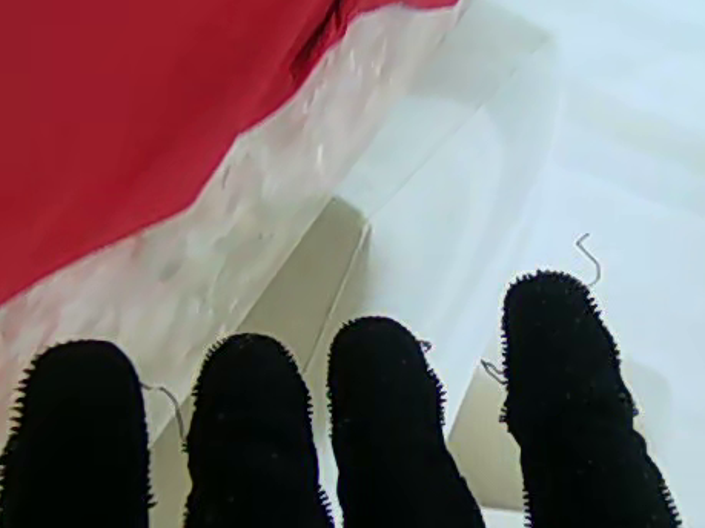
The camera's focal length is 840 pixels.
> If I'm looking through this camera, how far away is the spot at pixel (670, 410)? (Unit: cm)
53.4
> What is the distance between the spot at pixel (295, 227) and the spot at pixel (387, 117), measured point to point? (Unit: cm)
14.9
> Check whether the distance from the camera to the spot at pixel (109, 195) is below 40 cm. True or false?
True
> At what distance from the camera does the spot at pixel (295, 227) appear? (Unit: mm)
556
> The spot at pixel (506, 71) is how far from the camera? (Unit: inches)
28.0
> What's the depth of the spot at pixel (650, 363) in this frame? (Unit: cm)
55.3
